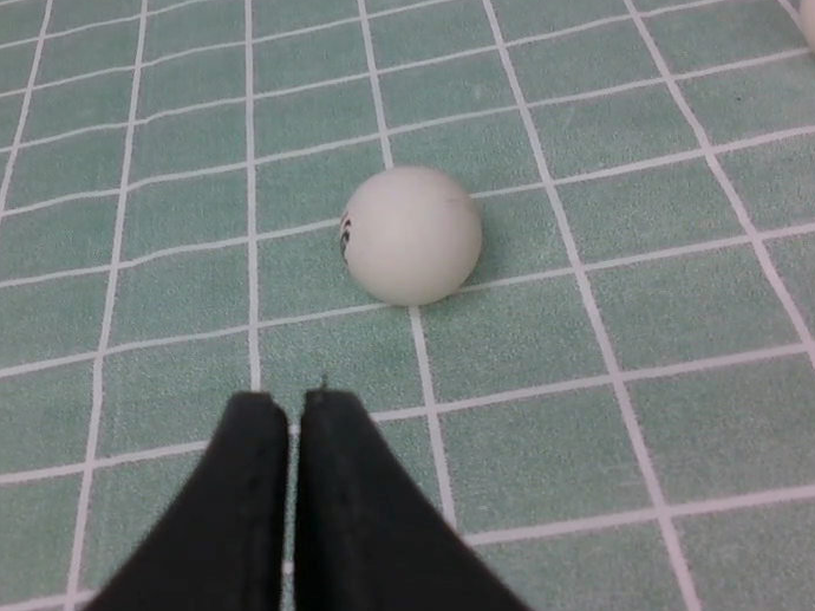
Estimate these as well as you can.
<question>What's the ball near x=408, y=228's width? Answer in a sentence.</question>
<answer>The width across the ball near x=408, y=228 works out to 4.0 centimeters.</answer>
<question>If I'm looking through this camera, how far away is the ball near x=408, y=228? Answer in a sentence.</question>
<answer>Relative to the camera, the ball near x=408, y=228 sits at a depth of 29.1 centimeters.</answer>
